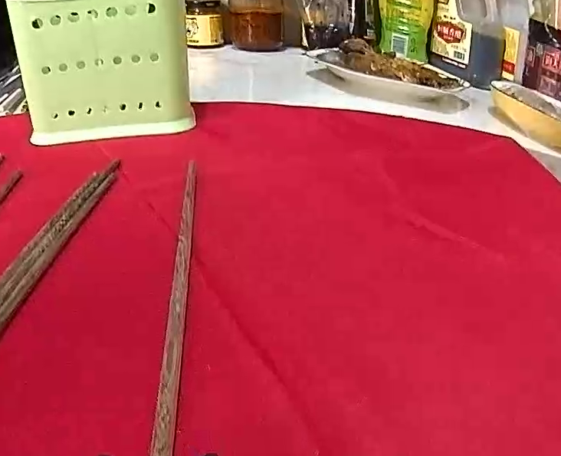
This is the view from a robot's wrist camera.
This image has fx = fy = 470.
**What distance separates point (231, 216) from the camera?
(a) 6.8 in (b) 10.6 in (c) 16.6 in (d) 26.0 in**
(b)

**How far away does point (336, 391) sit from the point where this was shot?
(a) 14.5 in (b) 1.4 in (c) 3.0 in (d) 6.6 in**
(d)

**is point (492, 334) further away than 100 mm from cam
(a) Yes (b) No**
(a)

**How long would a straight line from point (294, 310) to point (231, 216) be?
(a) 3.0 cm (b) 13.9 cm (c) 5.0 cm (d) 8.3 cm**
(d)

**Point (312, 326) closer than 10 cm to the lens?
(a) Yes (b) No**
(b)

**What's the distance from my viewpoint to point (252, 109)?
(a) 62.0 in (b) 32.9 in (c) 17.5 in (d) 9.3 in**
(c)

